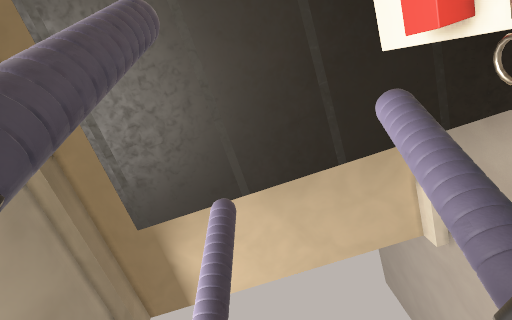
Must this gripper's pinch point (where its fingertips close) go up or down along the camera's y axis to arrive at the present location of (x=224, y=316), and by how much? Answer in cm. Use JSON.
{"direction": "down", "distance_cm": 9.2}

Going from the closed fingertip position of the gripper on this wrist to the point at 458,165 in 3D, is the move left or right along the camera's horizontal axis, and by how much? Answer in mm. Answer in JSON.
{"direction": "right", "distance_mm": 62}

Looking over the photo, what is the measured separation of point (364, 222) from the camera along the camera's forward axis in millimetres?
2168

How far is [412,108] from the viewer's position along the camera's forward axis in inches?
4.21

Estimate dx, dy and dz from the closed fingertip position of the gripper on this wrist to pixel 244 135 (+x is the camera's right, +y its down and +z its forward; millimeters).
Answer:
(-41, -69, 834)

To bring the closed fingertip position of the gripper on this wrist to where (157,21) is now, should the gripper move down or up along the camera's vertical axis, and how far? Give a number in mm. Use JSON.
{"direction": "up", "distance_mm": 32}

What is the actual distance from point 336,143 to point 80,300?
207.6 centimetres

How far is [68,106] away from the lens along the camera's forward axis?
53 millimetres

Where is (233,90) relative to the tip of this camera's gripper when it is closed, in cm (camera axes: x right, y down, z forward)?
(-7.7, -22.0, 78.4)

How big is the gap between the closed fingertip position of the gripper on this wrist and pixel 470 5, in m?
0.40

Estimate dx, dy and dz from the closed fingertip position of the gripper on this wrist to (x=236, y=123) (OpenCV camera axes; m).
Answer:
(-0.069, -0.111, 0.819)

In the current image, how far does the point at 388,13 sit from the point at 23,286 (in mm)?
2172

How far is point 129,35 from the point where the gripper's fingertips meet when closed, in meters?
0.07

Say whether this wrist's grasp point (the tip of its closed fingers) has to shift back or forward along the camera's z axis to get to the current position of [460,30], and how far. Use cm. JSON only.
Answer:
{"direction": "forward", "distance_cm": 24.9}

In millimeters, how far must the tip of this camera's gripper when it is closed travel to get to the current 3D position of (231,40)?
828

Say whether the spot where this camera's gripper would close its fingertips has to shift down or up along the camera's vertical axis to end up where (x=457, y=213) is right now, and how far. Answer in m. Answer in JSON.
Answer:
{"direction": "down", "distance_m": 0.035}

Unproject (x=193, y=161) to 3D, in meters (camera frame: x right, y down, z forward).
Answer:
(-0.232, 0.006, 0.995)

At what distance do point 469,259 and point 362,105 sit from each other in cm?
97.1

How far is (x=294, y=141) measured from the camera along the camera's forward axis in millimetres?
988

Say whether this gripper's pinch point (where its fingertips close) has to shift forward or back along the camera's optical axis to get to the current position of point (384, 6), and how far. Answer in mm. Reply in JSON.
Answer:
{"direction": "forward", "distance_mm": 411}
